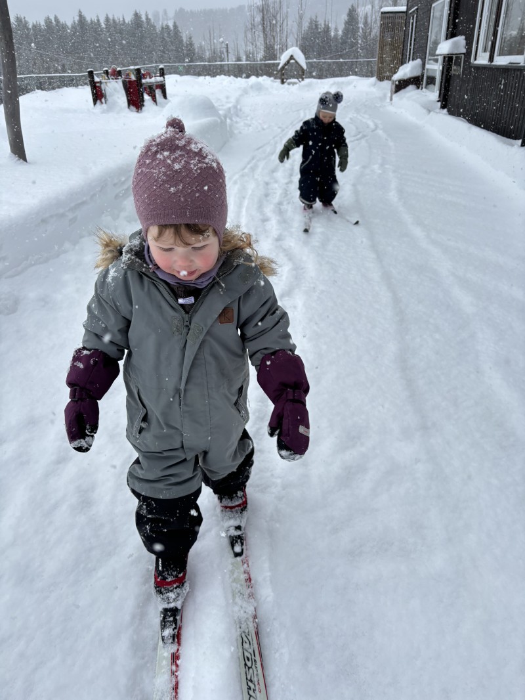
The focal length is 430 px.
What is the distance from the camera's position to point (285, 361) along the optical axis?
151 centimetres

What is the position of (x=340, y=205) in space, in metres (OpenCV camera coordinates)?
(1.00, -1.87, 5.59)

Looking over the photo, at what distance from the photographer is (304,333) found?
313 centimetres

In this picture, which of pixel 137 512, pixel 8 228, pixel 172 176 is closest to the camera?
pixel 172 176

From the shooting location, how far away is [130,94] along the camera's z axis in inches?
507

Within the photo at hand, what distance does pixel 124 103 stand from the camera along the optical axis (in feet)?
45.4

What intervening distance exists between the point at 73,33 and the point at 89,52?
4.66 m

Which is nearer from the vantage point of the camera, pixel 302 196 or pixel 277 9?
pixel 302 196

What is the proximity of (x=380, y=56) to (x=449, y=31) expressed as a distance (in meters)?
13.1

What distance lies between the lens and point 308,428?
1.47 meters

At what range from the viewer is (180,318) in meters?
1.45

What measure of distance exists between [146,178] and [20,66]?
40.6 m

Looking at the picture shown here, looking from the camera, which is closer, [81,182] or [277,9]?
[81,182]

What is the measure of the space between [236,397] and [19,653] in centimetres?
118

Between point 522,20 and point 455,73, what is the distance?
3.02 metres

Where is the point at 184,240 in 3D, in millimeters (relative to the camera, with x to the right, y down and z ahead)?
(-246, -344, 1357)

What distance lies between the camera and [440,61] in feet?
37.3

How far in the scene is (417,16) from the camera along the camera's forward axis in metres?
16.1

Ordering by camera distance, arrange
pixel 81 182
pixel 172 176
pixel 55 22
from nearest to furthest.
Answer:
1. pixel 172 176
2. pixel 81 182
3. pixel 55 22

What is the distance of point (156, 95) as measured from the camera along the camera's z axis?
590 inches

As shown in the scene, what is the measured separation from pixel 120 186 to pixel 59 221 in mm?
1486

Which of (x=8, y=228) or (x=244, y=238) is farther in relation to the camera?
(x=8, y=228)

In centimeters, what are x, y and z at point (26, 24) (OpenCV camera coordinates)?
(-3034, -4182, 5575)
